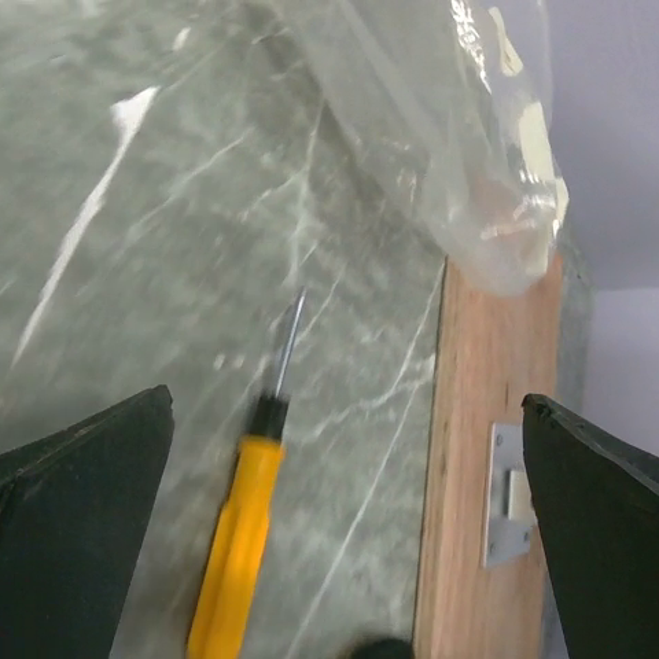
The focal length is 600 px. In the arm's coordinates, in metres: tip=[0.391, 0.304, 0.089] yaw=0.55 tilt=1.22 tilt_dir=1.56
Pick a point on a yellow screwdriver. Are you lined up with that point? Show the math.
Yellow screwdriver: at (243, 525)
Where the gripper would land if lowered vertically: (142, 390)
Gap right in the image ~ 0.040 m
Gap up in the image ~ -0.053 m
Image right, in the arm's axes = (cos(yaw), sin(yaw)) = (cos(0.55), sin(0.55)) = (0.853, 0.523)
Image up, in the arm's axes = (-sin(yaw), cos(yaw)) = (-0.523, 0.853)
Move = gap right * image right + gap up * image up = 0.040 * (0.853, 0.523) + (-0.053) * (-0.523, 0.853) = (0.062, -0.024) m
Target = tip + move = (0.391, 0.304) + (0.062, -0.024) = (0.453, 0.280) m
Length of the move = sqrt(0.062**2 + (-0.024)**2) = 0.066 m
Lined up (within 0.02 m)? 0.066 >= 0.02, so no
